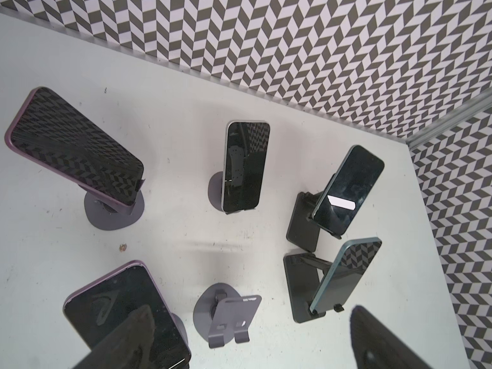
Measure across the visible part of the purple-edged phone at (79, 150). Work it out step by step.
True size ≈ 7.3 cm
Edge pixels: (64, 176), (95, 125)
Size in the image = sqrt((95 - 64)^2 + (176 - 125)^2) = 60 px
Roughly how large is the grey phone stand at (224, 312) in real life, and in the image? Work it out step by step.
True size ≈ 9.6 cm
Edge pixels: (214, 347), (232, 288)
Size in the image = sqrt((232 - 214)^2 + (347 - 288)^2) = 62 px
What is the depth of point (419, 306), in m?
0.520
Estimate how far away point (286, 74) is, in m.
0.528
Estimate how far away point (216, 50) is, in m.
0.474
